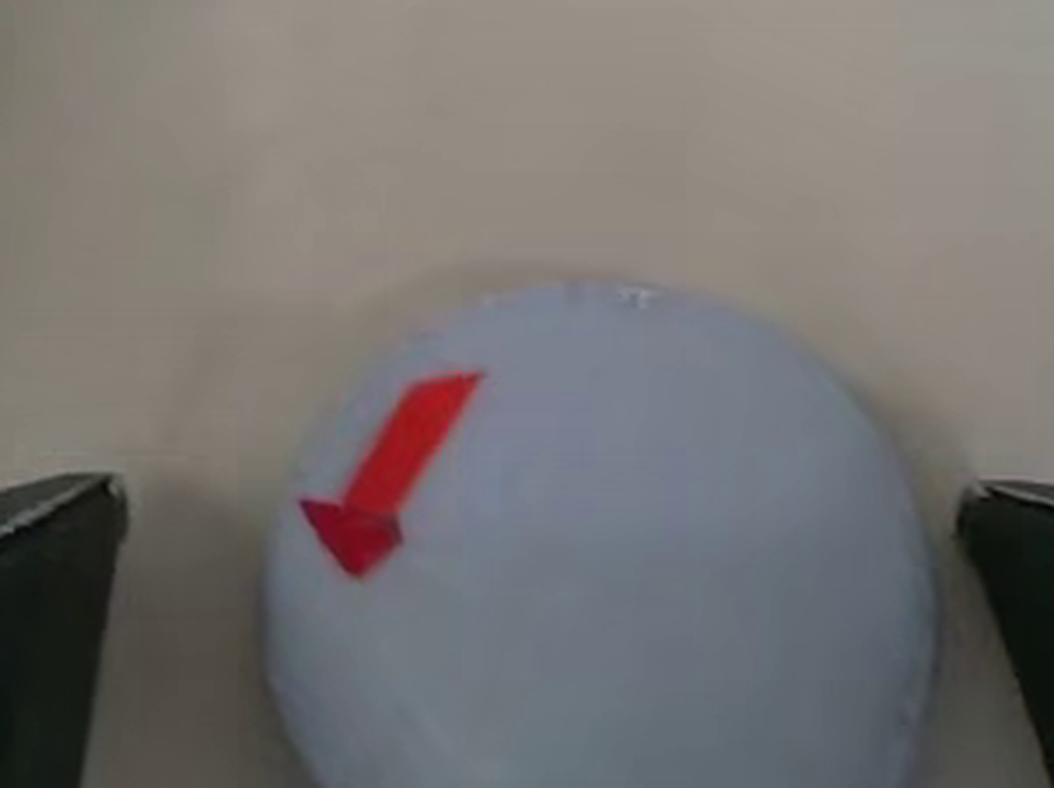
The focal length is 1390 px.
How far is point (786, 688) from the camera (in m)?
0.089
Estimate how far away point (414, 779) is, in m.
0.089
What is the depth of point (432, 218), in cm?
12.4
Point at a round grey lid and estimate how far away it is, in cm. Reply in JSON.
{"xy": [607, 593], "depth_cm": 9.0}
